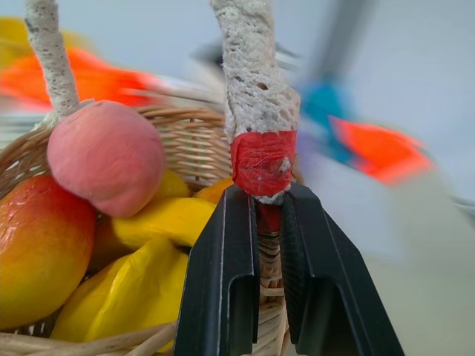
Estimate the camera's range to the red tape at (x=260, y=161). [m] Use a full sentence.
Relative to the camera, the red tape at (x=260, y=161) sits at a depth of 0.074 m.
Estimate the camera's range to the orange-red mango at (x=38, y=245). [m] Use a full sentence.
Relative to the camera, the orange-red mango at (x=38, y=245) sits at a depth of 0.140 m.
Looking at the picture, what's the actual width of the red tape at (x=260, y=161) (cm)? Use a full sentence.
The width across the red tape at (x=260, y=161) works out to 1.6 cm.
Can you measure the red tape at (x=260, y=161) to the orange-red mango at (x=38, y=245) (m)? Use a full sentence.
The red tape at (x=260, y=161) and the orange-red mango at (x=38, y=245) sit about 0.125 m from each other.
